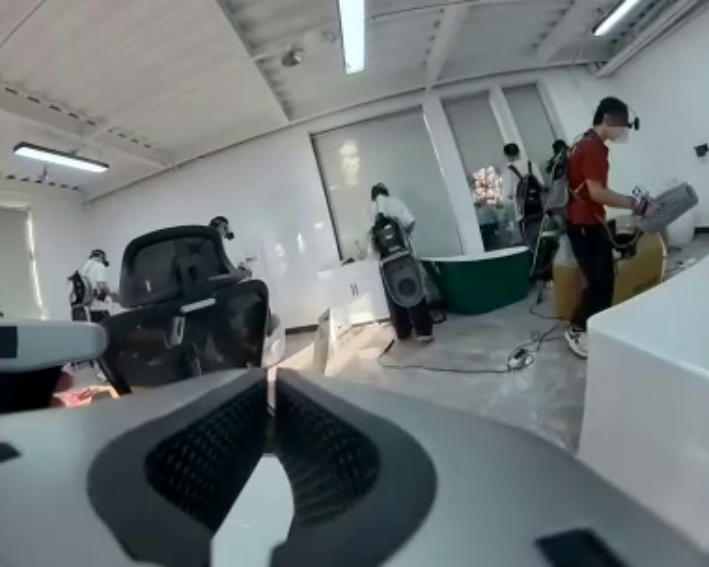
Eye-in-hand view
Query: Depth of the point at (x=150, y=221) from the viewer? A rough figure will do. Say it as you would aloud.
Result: three hundred twenty-nine centimetres
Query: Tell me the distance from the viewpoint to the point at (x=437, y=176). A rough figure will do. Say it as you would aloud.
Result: three hundred fifty-five centimetres
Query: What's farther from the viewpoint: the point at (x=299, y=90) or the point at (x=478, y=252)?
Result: the point at (x=478, y=252)
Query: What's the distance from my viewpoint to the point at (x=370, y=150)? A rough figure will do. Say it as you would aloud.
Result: three hundred forty-five centimetres
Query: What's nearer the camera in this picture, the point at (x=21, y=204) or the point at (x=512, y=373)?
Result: the point at (x=512, y=373)
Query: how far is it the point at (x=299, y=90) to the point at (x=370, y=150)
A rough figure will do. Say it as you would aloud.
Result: one hundred nineteen centimetres
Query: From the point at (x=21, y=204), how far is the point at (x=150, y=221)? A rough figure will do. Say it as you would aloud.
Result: two hundred five centimetres
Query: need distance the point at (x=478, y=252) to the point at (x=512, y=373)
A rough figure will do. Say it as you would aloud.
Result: two hundred thirteen centimetres
